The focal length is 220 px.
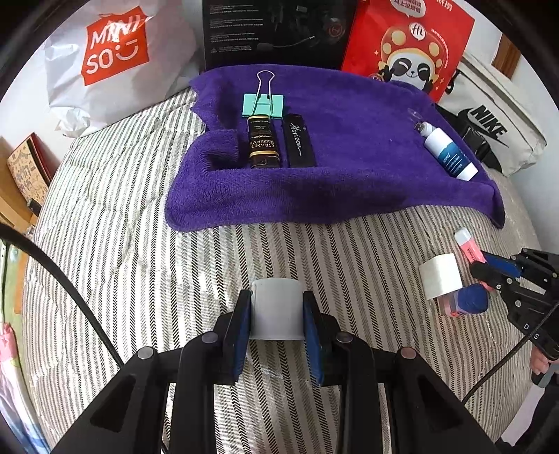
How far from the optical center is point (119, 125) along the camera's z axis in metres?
0.198

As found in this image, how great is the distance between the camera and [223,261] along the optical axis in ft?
0.444

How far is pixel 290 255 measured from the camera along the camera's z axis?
141 mm

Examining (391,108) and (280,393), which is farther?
(391,108)

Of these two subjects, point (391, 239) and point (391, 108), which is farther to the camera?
point (391, 108)

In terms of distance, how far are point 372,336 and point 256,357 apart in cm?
7.5

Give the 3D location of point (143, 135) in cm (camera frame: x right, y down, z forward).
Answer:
(-15.2, -12.3, 18.9)

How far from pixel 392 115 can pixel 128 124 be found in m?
0.365

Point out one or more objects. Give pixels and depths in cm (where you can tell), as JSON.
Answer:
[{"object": "red panda bag", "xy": [408, 45]}, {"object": "Nike bag", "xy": [489, 126]}, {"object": "teal binder clip", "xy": [264, 103], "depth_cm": 18.8}, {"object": "white cylinder", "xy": [275, 307], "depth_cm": 10.3}, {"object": "black Horizon box", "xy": [299, 141], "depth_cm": 16.7}, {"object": "purple towel", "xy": [349, 167]}]

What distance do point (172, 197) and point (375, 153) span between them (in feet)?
0.630

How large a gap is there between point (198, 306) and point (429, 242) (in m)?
0.191

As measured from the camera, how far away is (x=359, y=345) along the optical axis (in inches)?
2.82

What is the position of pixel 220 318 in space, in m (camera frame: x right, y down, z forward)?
(-0.026, 0.036, 0.094)

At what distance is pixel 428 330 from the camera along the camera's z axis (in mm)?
122

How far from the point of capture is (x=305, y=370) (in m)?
0.110

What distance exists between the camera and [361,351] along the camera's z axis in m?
0.068

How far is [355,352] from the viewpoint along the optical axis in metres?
0.068

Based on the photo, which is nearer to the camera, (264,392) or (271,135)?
(264,392)
